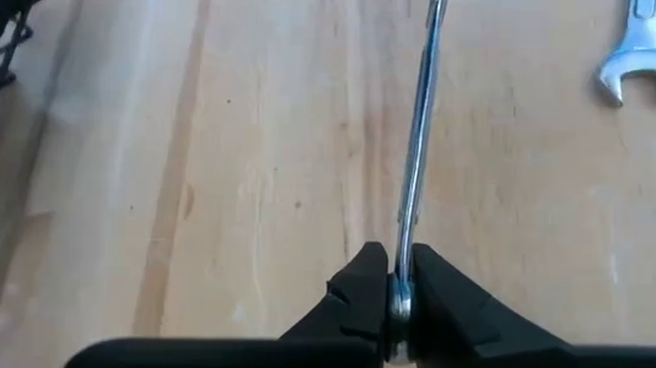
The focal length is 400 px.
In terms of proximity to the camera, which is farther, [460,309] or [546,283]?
[546,283]

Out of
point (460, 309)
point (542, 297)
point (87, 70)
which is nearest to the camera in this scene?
point (460, 309)

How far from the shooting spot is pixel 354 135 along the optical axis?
7.01 inches

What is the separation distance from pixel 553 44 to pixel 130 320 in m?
0.221

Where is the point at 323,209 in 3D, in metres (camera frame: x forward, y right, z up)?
(0.170, -0.002, -0.011)

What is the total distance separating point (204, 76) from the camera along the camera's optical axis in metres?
0.228

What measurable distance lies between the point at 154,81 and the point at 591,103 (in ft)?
0.745

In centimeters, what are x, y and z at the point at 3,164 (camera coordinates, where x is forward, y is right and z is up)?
(26.8, -21.2, 1.2)

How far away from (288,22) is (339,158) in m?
0.092

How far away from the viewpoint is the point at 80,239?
21.7 cm

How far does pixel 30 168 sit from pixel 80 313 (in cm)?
11.3

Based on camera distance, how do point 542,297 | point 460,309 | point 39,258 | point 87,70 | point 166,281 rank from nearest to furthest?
point 460,309 < point 542,297 < point 166,281 < point 39,258 < point 87,70

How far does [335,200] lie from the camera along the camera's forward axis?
0.556ft

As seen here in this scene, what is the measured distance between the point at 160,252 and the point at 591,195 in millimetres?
185

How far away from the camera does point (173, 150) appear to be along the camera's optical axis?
21.6 cm

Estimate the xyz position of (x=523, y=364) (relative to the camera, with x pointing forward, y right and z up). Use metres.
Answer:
(0.039, 0.020, -0.019)

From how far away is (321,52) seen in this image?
0.203 meters

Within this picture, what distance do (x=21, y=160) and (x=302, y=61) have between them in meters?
0.198

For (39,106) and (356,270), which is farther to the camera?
(39,106)

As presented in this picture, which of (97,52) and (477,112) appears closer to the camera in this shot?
(477,112)

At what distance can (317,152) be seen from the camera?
18.2 centimetres

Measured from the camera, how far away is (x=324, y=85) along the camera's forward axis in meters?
0.194

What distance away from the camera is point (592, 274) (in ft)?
0.410
